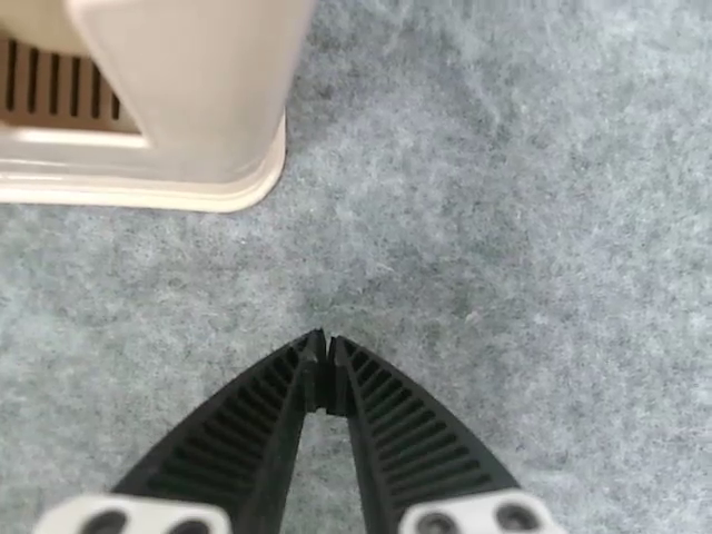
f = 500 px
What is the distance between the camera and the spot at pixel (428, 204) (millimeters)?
154
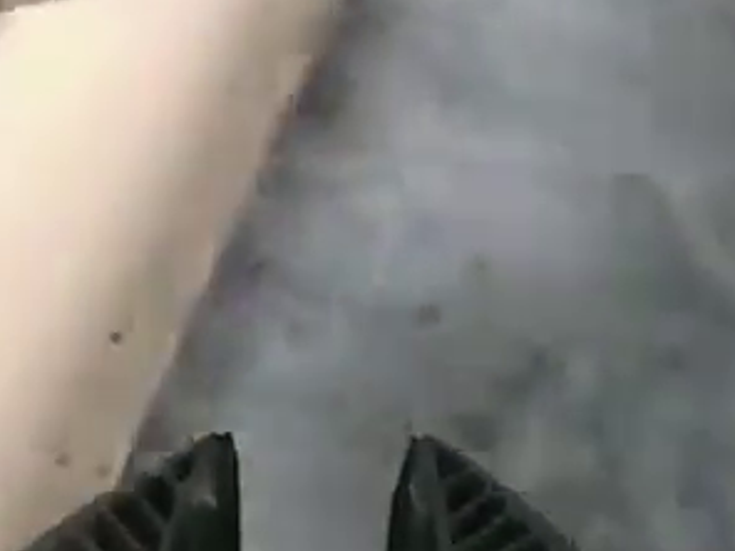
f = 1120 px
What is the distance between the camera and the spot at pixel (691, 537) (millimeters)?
181
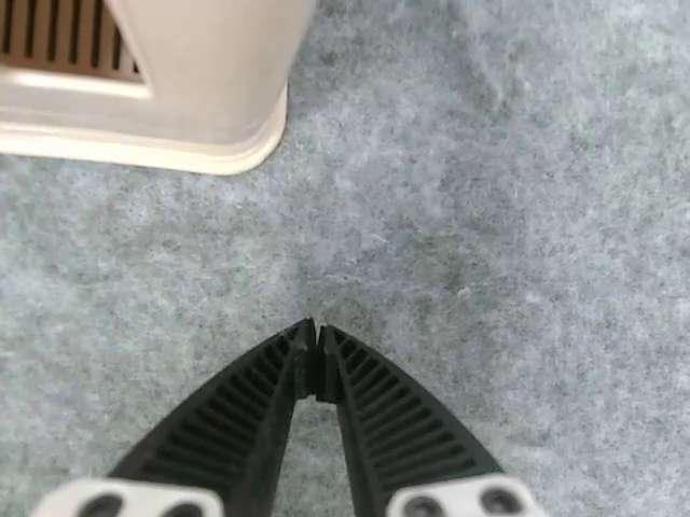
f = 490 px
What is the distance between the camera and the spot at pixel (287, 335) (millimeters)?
120
